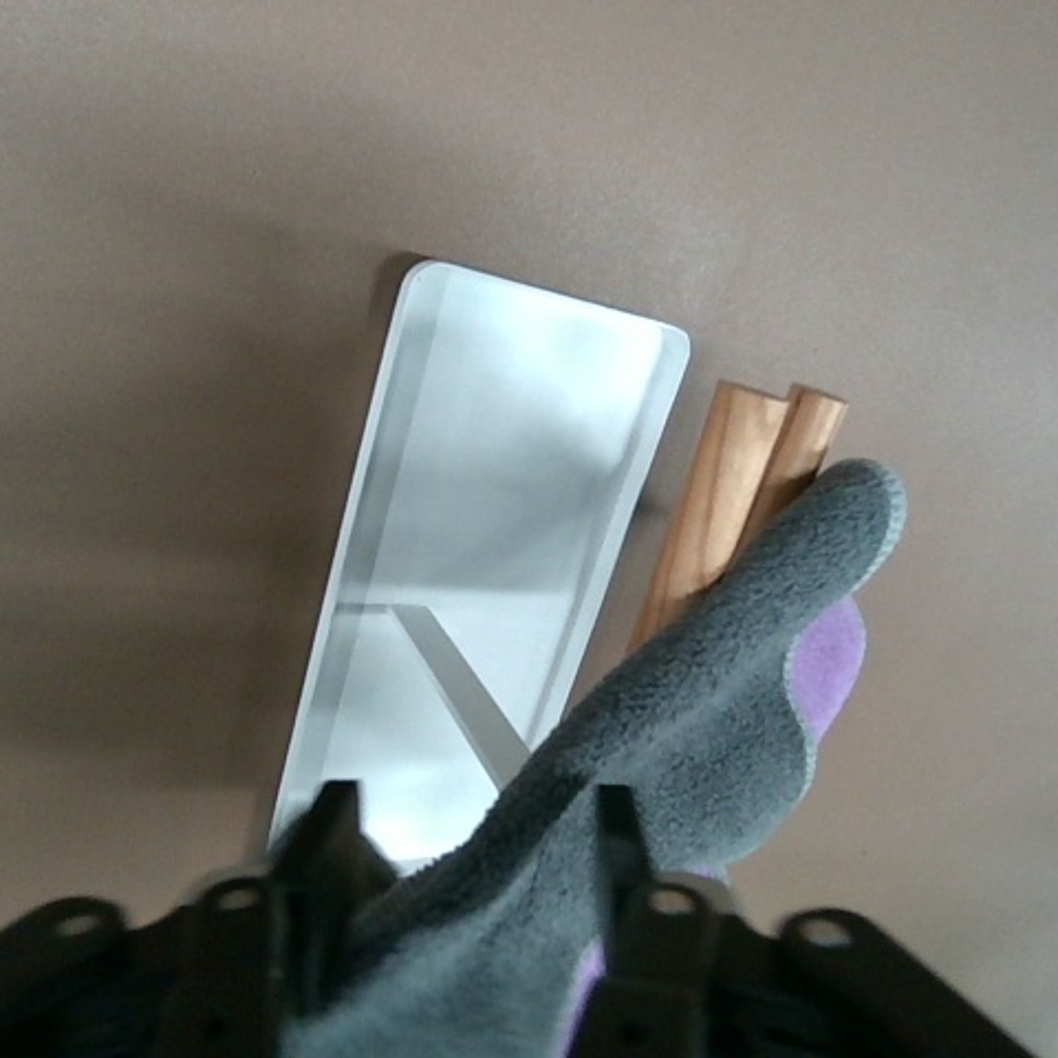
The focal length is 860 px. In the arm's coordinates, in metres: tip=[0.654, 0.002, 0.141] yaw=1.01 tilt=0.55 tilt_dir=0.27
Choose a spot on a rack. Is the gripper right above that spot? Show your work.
Rack: pixel (481, 505)
Going straight down, the gripper lands at: (477, 861)
Error right in the image: about 0.058 m
Error up in the image: about 0.008 m
Image right, in the arm's axes = (cos(yaw), sin(yaw)) = (cos(1.01), sin(1.01)) = (0.532, 0.847)
Image up, in the arm's axes = (-sin(yaw), cos(yaw)) = (-0.847, 0.532)
Move = error right * image right + error up * image up = 0.058 * (0.532, 0.847) + 0.008 * (-0.847, 0.532) = (0.024, 0.053) m
Goal = tip + move = (0.654, 0.002) + (0.024, 0.053) = (0.678, 0.055) m
Distance to move = sqrt(0.024^2 + 0.053^2) = 0.058 m
Lined up (within 0.02 m)? 0.058 >= 0.02, so no
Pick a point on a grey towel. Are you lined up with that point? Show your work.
Grey towel: pixel (702, 730)
Going straight down, the gripper lands at: (477, 861)
Error right in the image: about 0.056 m
Error up in the image: about 0.007 m
Image right, in the arm's axes = (cos(yaw), sin(yaw)) = (cos(1.01), sin(1.01)) = (0.532, 0.847)
Image up, in the arm's axes = (-sin(yaw), cos(yaw)) = (-0.847, 0.532)
Move = error right * image right + error up * image up = 0.056 * (0.532, 0.847) + 0.007 * (-0.847, 0.532) = (0.024, 0.051) m
Goal = tip + move = (0.654, 0.002) + (0.024, 0.051) = (0.678, 0.053) m
Distance to move = sqrt(0.024^2 + 0.051^2) = 0.056 m
Lined up (within 0.02 m)? 0.056 >= 0.02, so no
